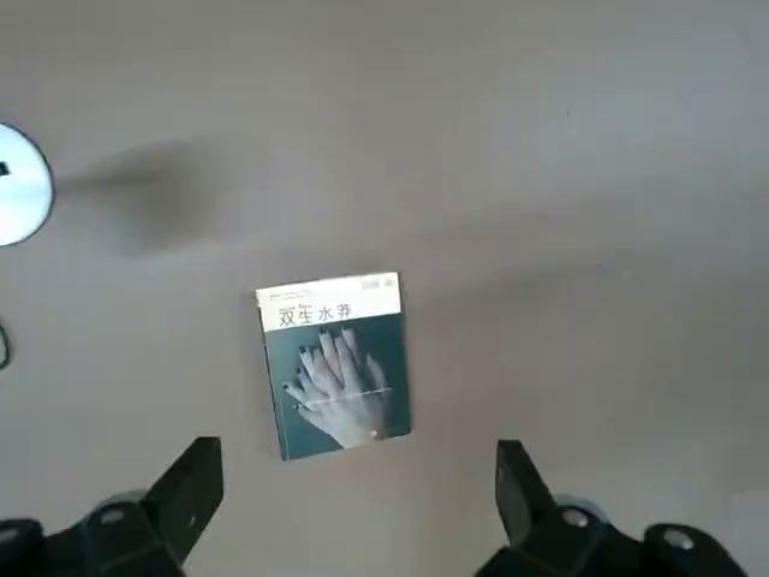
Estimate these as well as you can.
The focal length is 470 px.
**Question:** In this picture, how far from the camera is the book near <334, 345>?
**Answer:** That's 55.7cm.

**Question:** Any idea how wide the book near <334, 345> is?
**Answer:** I'd put it at 16.4cm.

